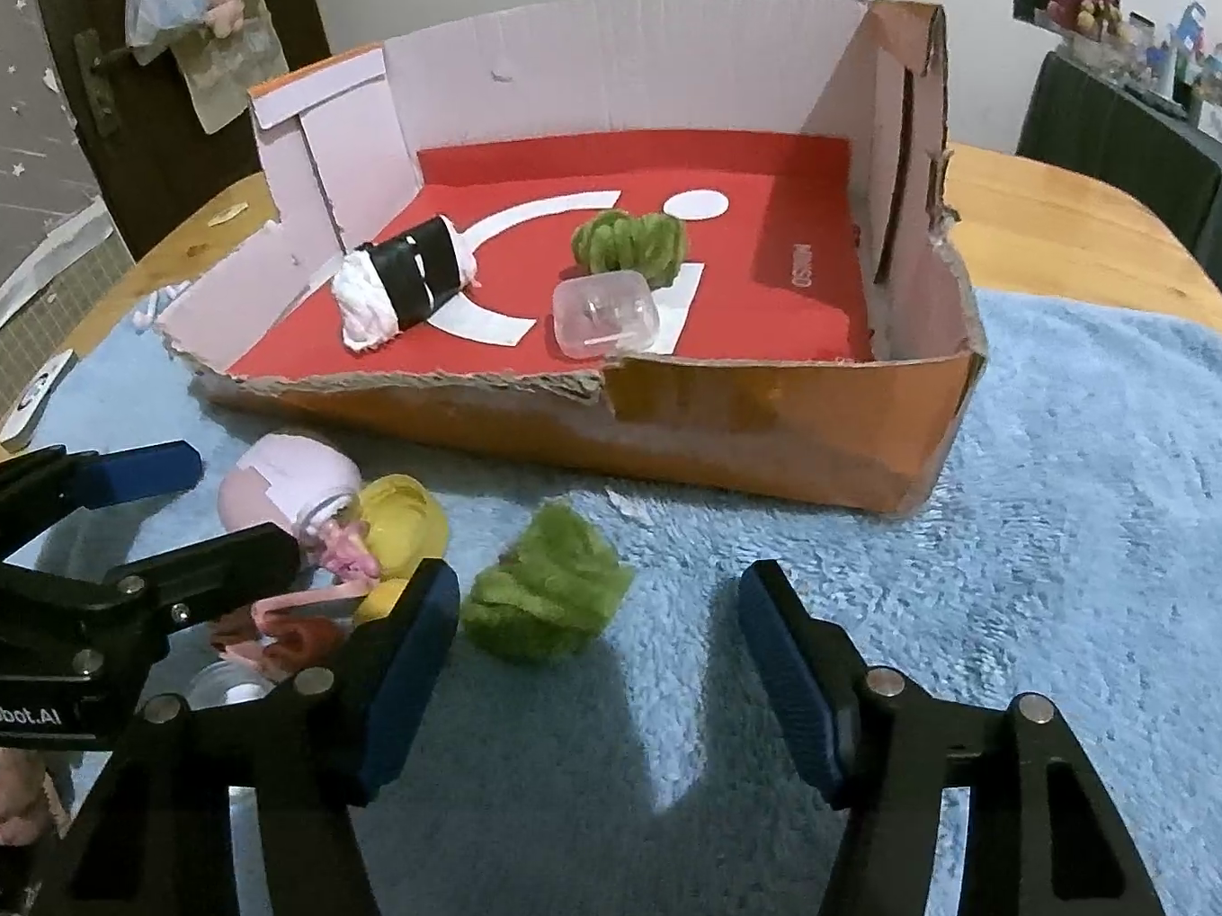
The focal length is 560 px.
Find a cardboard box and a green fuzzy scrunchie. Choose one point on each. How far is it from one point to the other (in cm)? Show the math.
Cardboard box: pixel (802, 103), depth ≈ 22.8 cm
Green fuzzy scrunchie: pixel (652, 242), depth ≈ 19.4 cm
Offset across the image ≈ 12.4 cm
Depth offset = 22.8 - 19.4 = 3.4 cm
Total distance = √(offset across the image² + depth offset²) = √(12.4² + 3.4²) = 12.9 cm
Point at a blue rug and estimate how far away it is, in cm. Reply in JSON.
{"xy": [602, 834], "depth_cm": 9.1}
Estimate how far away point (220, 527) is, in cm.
16.2
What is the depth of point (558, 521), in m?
0.119
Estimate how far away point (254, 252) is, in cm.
21.9
